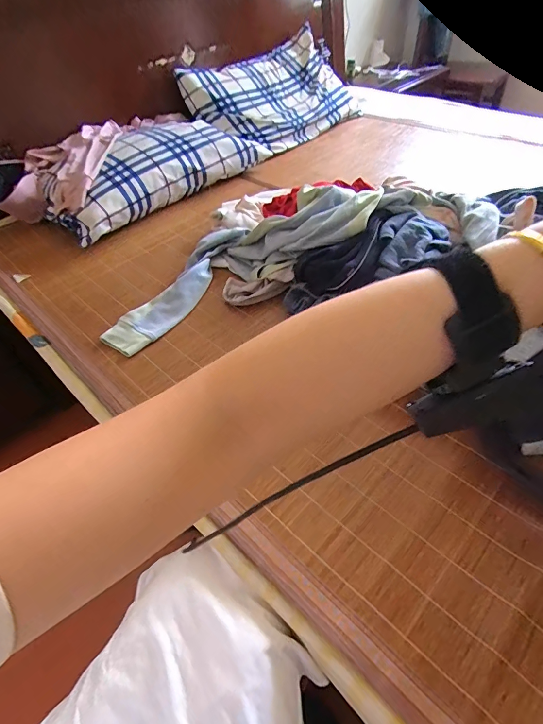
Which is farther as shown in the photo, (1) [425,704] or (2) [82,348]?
(2) [82,348]

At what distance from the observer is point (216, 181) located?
1.116 m

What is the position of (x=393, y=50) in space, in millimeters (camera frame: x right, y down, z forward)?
(671, -1709, 2046)

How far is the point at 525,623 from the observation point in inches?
15.12

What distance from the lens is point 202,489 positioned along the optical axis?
18.3 cm

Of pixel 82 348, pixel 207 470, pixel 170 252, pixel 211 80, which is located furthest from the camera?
pixel 211 80

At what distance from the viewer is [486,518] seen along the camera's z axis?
0.460 m

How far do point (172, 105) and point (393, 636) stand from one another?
1.540m

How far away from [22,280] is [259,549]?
80.3 centimetres

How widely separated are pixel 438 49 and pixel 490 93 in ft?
1.299

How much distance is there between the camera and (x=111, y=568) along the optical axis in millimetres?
173

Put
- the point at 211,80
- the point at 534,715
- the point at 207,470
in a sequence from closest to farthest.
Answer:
1. the point at 207,470
2. the point at 534,715
3. the point at 211,80

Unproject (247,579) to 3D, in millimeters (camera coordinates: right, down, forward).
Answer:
(-29, 259, 443)

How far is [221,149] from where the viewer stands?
1.094 meters

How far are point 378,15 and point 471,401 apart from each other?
2410 mm

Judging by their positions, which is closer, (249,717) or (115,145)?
(249,717)

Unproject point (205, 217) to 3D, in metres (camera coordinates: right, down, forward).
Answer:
(-0.180, -0.393, 1.012)

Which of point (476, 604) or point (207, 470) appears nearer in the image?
point (207, 470)

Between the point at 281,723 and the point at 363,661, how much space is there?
107mm

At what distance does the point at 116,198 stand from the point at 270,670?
0.973 metres

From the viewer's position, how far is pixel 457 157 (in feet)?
3.997

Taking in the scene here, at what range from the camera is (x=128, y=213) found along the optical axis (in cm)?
95.1

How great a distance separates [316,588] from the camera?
1.375 ft
